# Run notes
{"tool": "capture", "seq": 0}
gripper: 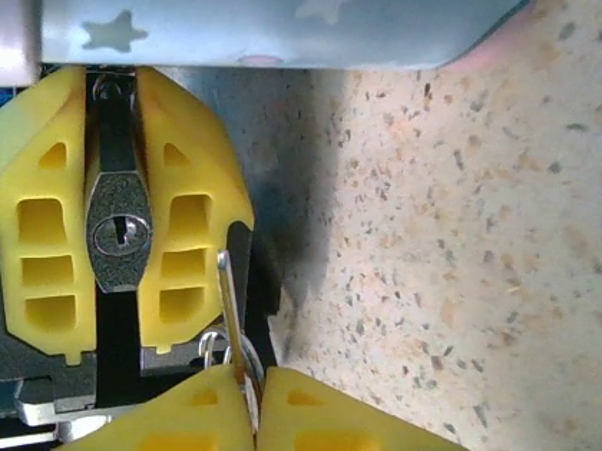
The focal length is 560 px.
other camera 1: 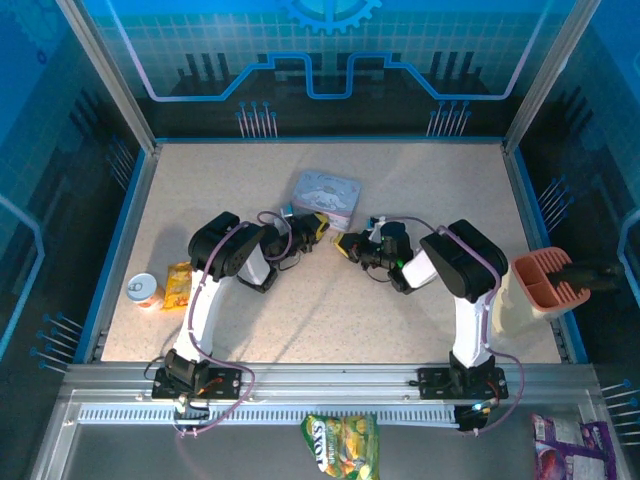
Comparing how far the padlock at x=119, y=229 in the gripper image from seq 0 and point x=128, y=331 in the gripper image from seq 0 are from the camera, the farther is point x=128, y=331 in the gripper image from seq 0.
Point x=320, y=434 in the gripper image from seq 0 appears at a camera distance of 2.9 in.
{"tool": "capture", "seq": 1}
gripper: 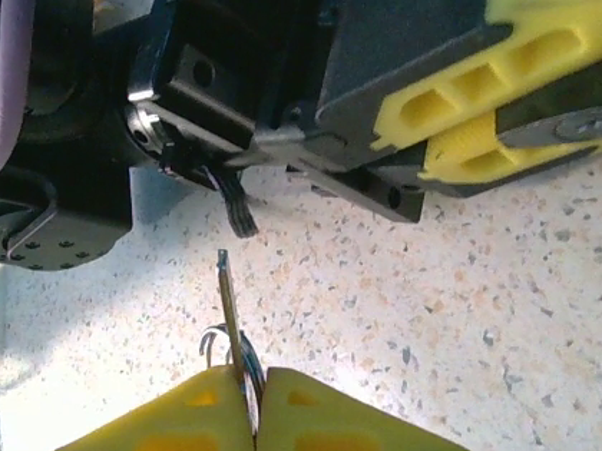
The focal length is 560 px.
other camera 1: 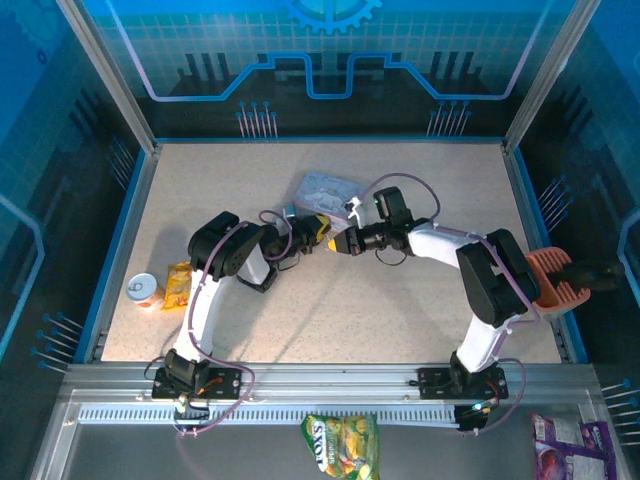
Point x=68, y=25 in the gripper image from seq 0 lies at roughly 2.3 in from the camera.
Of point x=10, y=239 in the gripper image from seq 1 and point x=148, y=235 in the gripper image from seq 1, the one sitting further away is point x=148, y=235 in the gripper image from seq 1.
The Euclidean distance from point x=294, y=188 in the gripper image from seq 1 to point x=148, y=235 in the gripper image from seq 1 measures 4.0 in.
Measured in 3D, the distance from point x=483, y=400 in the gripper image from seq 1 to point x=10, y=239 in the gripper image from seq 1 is 7.0 in.
